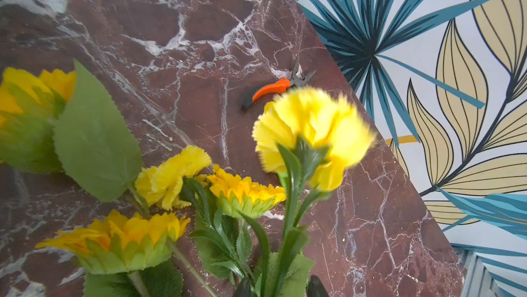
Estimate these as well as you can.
Operator: side-to-side offset of the yellow flower at column 172, row 176 from fingertips
Robot: 9.4 centimeters left
Operator: Moving forward 4 centimeters along where it's aimed, does the hand stay short of the yellow flower at column 172, row 176?
Robot: Yes
